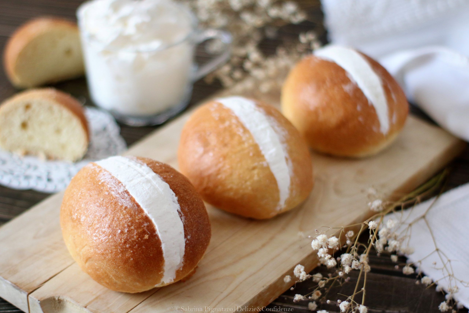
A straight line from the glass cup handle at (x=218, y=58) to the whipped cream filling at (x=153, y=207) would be 24.7 cm long.
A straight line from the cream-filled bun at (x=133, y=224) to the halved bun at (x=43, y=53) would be 25.7 cm long.
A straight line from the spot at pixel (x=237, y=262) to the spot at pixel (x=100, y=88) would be 21.1 cm long.
